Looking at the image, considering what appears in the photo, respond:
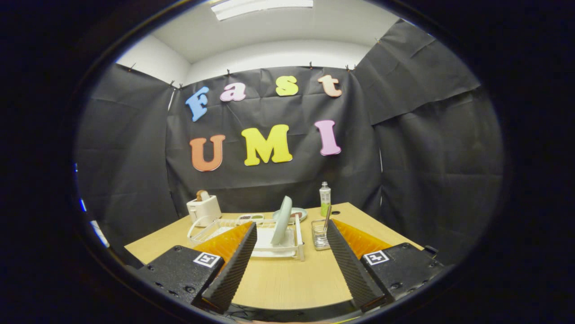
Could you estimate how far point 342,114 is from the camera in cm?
101.4

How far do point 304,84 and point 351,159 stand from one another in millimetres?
794

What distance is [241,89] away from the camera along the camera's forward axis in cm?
96.5

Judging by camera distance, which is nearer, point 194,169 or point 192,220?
point 192,220

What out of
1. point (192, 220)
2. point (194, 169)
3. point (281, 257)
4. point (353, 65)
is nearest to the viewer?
point (281, 257)

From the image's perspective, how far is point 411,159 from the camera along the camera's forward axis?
2.198 feet

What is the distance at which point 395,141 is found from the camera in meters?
0.802

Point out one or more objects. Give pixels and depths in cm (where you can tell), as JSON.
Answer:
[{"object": "wooden table", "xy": [287, 279]}, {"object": "spoon", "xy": [327, 217]}, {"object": "white dish rack", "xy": [265, 236], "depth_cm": 51.3}, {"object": "clear basket", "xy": [319, 235]}, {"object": "pale plate", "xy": [282, 220], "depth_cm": 39.3}]

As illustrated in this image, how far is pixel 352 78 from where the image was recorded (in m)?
1.043

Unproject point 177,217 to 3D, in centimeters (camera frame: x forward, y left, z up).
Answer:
(84.2, 95.8, -49.1)

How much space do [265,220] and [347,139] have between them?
33.68 inches

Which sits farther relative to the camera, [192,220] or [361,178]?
[361,178]

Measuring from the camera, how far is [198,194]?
2.203 ft

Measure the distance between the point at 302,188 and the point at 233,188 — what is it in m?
0.488

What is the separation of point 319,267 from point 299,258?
7.8cm

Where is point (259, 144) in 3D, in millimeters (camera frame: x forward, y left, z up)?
(980, 223, 172)

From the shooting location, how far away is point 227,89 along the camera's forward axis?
95.5 cm

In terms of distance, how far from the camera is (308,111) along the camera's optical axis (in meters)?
1.013
